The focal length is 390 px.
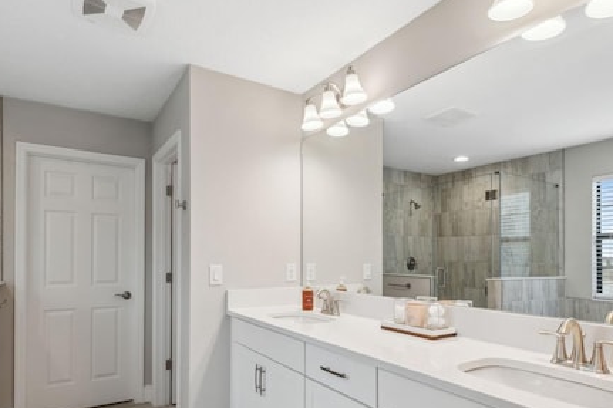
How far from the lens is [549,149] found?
1461 mm

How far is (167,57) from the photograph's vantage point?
238cm

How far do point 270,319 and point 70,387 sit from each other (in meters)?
2.04

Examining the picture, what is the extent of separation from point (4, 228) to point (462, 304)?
3.10 meters

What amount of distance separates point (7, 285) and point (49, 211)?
23.9 inches

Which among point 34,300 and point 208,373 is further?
point 34,300

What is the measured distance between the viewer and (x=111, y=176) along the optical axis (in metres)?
3.28

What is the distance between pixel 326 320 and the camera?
220 cm

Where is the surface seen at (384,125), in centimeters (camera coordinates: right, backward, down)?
(43, -217, -42)

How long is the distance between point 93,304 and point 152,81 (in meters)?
1.83

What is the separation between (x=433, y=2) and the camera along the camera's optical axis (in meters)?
1.87

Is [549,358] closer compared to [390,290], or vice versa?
[549,358]

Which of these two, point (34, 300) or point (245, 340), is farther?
point (34, 300)

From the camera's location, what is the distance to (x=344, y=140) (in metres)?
2.50

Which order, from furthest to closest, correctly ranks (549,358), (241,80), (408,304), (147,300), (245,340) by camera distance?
(147,300) > (241,80) > (245,340) > (408,304) > (549,358)

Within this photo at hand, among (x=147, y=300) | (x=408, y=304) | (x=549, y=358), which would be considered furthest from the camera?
(x=147, y=300)

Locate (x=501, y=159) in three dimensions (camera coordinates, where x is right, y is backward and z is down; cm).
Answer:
(80, -162, -17)

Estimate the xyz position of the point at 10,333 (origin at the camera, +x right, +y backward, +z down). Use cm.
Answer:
(-215, -275, 95)

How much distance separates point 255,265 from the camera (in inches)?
99.4

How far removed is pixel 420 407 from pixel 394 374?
127 mm

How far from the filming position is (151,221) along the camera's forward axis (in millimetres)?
3320

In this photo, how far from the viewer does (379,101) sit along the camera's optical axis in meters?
2.19

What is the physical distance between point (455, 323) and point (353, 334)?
46cm
